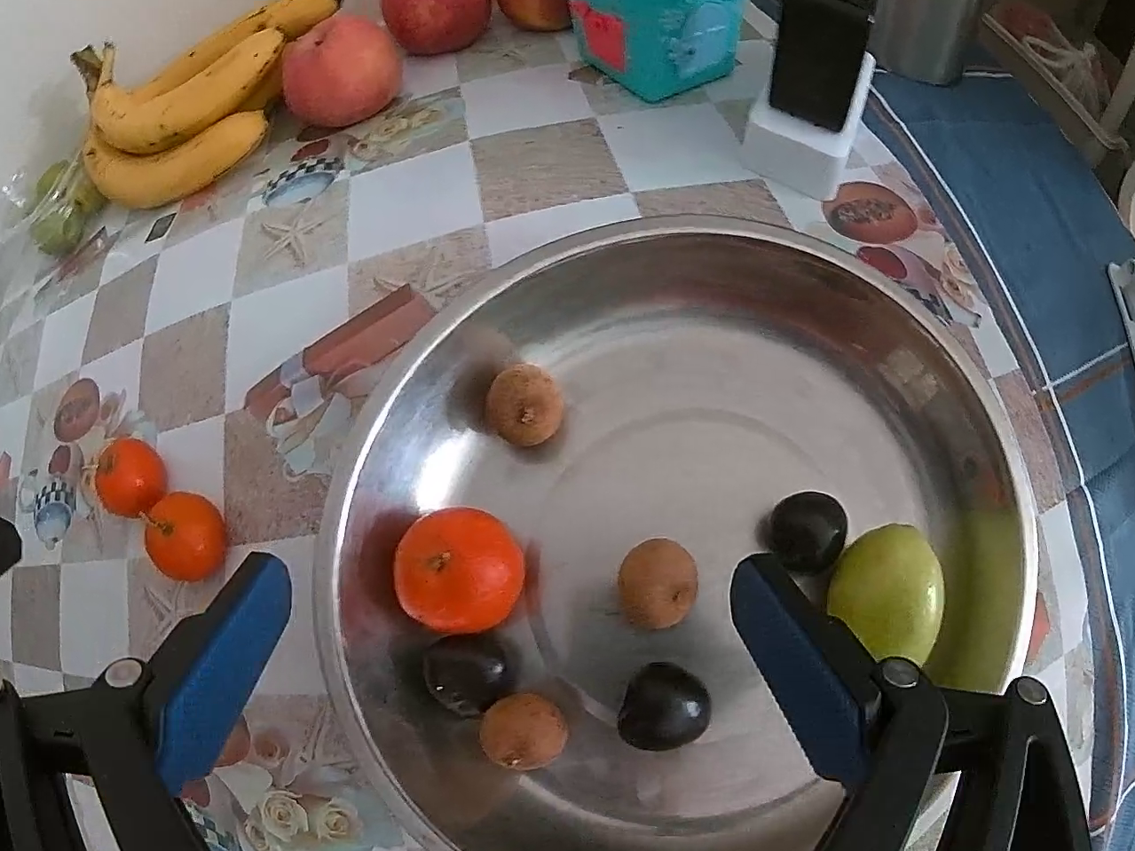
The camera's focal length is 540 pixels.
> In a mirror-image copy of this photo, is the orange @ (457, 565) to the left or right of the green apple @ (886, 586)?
right
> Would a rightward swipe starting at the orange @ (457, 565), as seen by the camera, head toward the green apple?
yes
